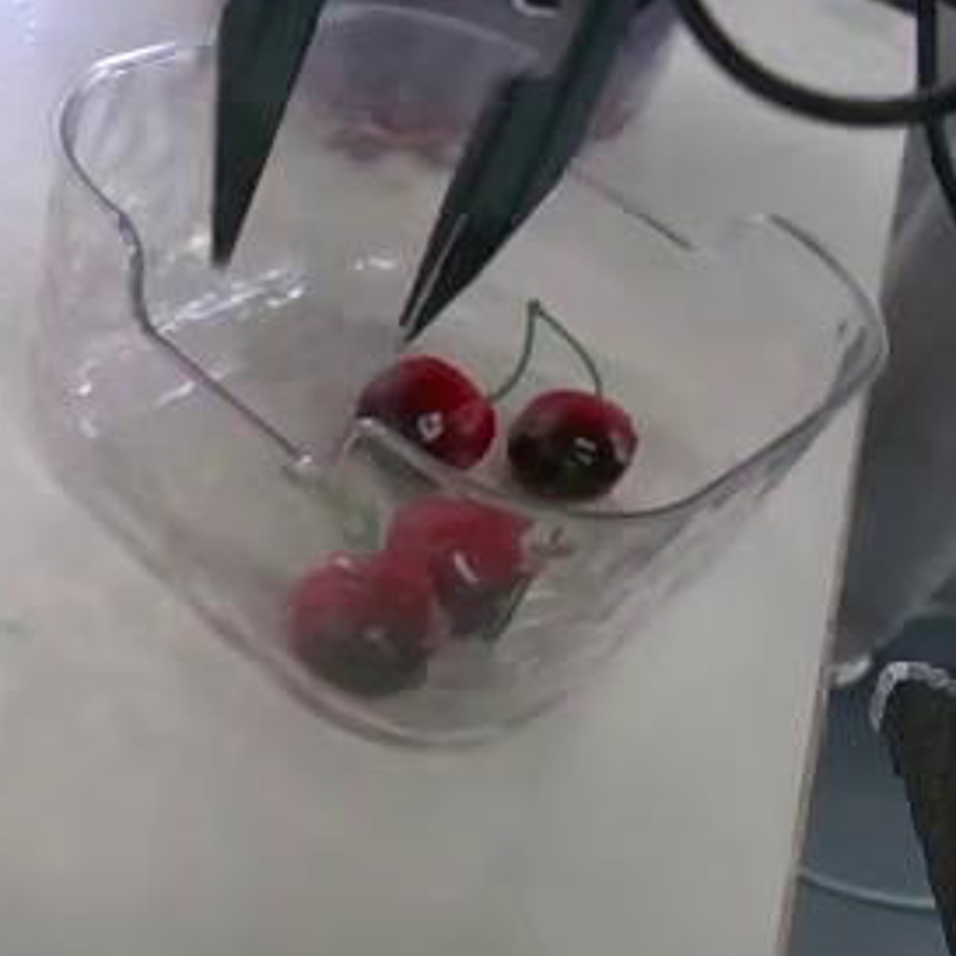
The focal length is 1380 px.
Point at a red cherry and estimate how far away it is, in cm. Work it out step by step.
Position in the image: (421, 397)
Edges: (380, 376), (493, 439)
Apparent size = √((493 − 380)² + (439 − 376)²) = 129 px
Physical size ≈ 3.1 cm
Depth = focal length × physical size / apparent size = 1380 × 3.1 / 129 = 33.2 cm
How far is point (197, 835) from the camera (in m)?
0.250
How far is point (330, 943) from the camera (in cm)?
24.2
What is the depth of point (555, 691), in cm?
30.1
